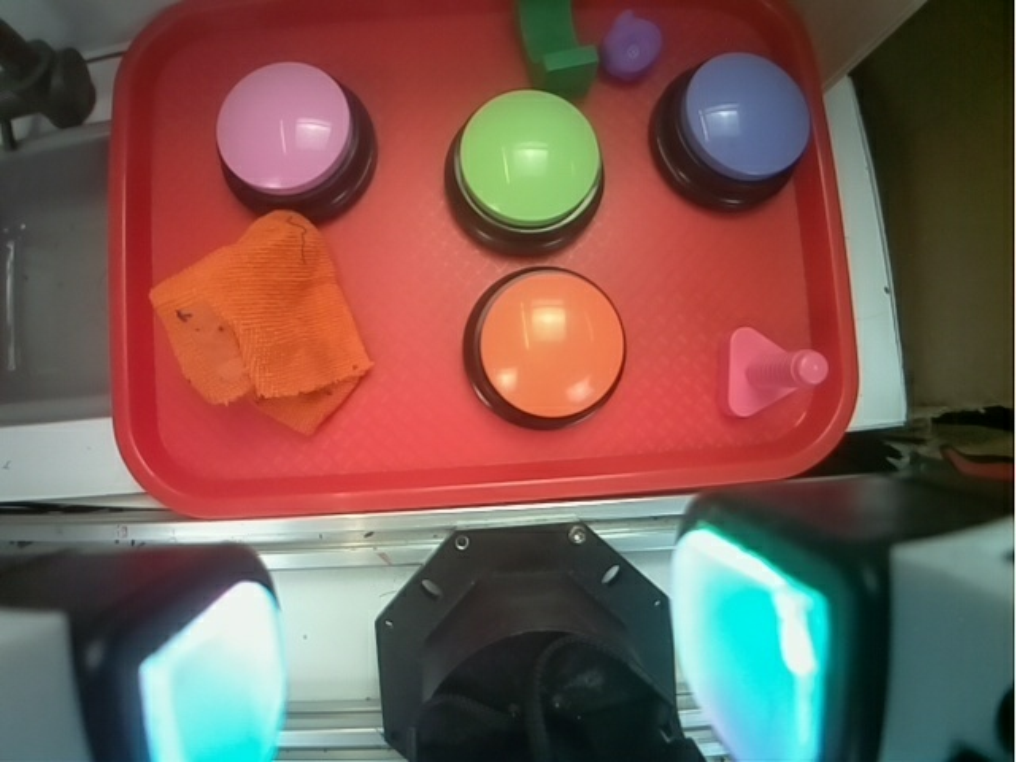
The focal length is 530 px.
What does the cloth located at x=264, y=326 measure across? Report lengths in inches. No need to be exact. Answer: 3
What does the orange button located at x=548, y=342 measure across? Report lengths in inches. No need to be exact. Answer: 3
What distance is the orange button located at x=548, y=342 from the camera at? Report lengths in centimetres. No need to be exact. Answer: 26
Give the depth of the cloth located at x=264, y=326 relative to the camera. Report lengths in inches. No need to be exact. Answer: 9
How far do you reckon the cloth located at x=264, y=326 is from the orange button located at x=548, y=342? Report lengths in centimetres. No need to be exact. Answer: 13
